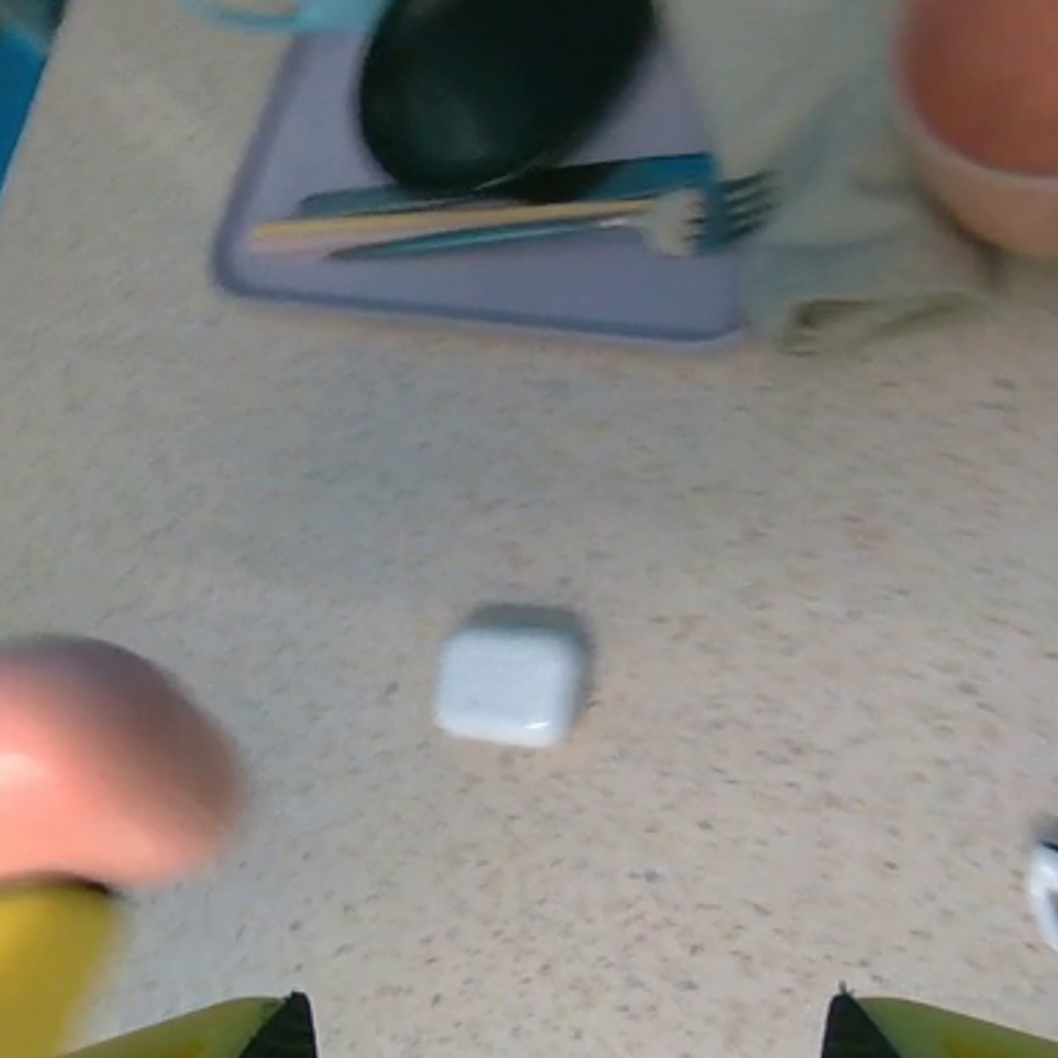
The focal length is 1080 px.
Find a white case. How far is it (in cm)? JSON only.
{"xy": [512, 677], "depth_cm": 39.7}
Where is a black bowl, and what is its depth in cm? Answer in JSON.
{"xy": [493, 64], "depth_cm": 48.3}
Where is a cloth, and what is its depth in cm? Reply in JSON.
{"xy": [798, 147], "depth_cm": 38.7}
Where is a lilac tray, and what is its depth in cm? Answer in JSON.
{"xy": [493, 278], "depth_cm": 46.6}
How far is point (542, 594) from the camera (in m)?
0.423
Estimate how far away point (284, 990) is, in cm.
43.3
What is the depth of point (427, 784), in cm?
42.6
